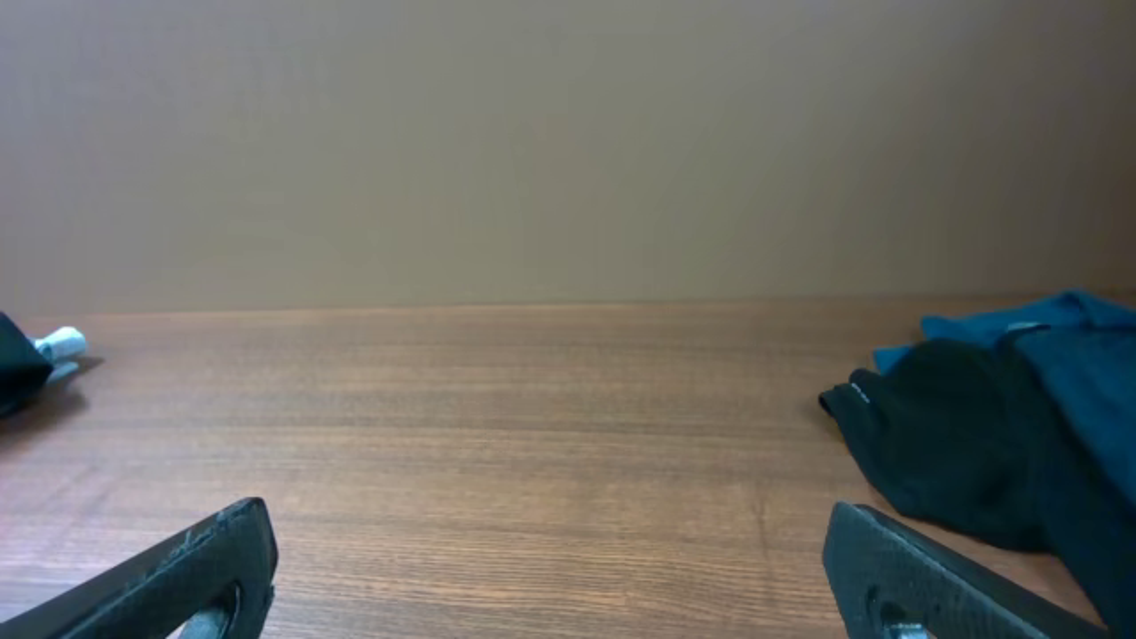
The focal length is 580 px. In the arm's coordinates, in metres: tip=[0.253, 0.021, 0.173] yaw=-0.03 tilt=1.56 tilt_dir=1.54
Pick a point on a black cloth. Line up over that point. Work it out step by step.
Black cloth: pixel (964, 446)
Where the gripper would land: below the image
Error right in the image ≈ 0.232 m
Error up in the image ≈ 0.210 m
Image right, in the arm's axes = (cos(yaw), sin(yaw)) = (cos(-0.03), sin(-0.03)) = (1.000, -0.030)
Image up, in the arm's axes = (-sin(yaw), cos(yaw)) = (0.030, 1.000)
Move = error right × image right + error up × image up = 0.232 × (1.000, -0.030) + 0.210 × (0.030, 1.000) = (0.238, 0.203) m
Target = tip + move = (0.253, 0.021) + (0.238, 0.203) = (0.491, 0.224) m
Length of the move = √(0.238² + 0.203²) = 0.313 m
Lined up already (within 0.02 m)? 0.313 ≥ 0.02, so no
